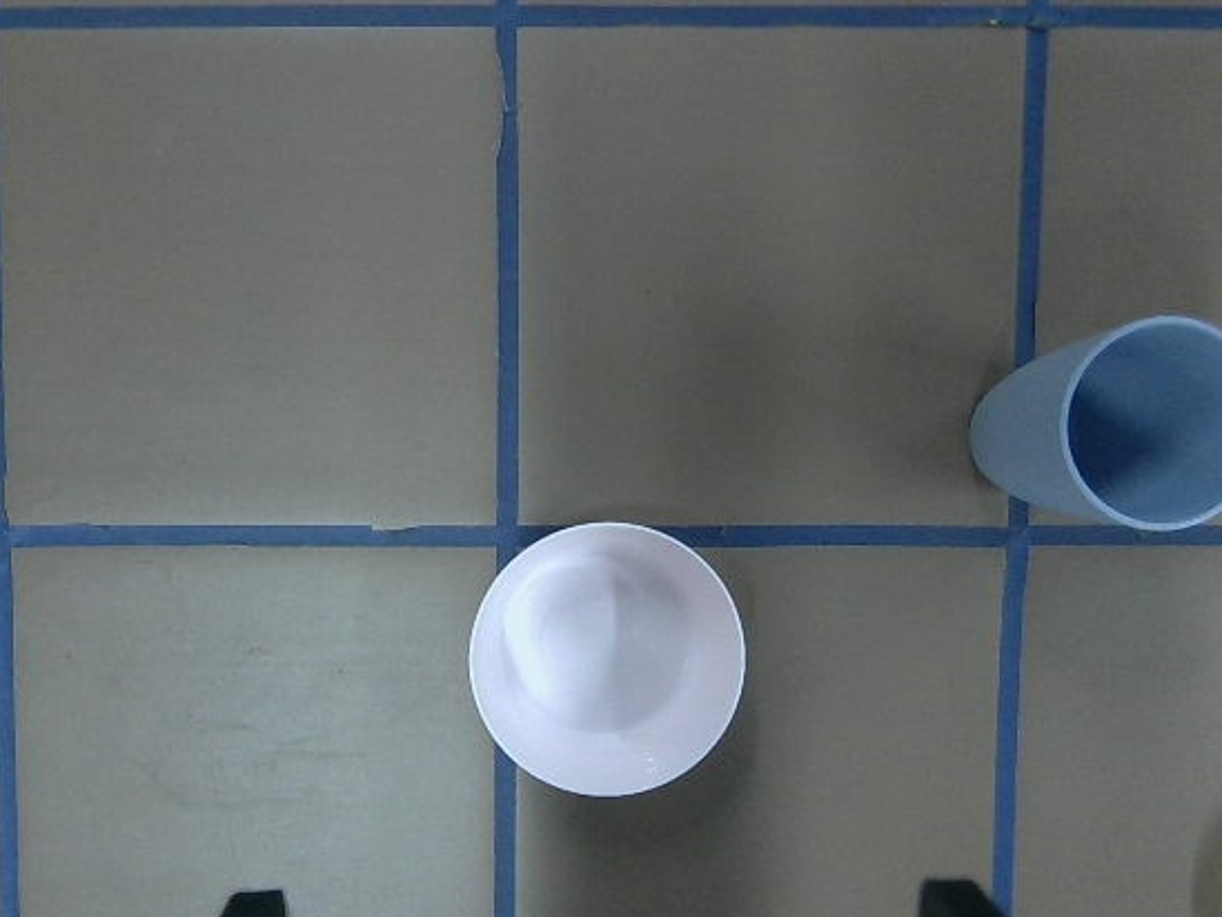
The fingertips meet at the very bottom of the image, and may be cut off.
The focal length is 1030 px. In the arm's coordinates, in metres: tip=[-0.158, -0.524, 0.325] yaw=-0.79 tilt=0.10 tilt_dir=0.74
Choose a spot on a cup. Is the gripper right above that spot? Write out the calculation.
Cup: pixel (1105, 428)
Where the gripper would land: (546, 647)
Offset right in the image ≈ 0.253 m
Offset up in the image ≈ 0.096 m
Image right, in the arm's axes = (cos(yaw), sin(yaw)) = (cos(-0.79), sin(-0.79)) = (0.704, -0.710)
Image up, in the arm's axes = (-sin(yaw), cos(yaw)) = (0.710, 0.704)
Move = offset right × image right + offset up × image up = 0.253 × (0.704, -0.710) + 0.096 × (0.710, 0.704) = (0.246, -0.112) m
New position = tip + move = (-0.158, -0.524) + (0.246, -0.112) = (0.088, -0.636) m
Distance to move = √(0.246² + (-0.112)²) = 0.270 m
Lined up (within 0.02 m)? 0.270 ≥ 0.02, so no
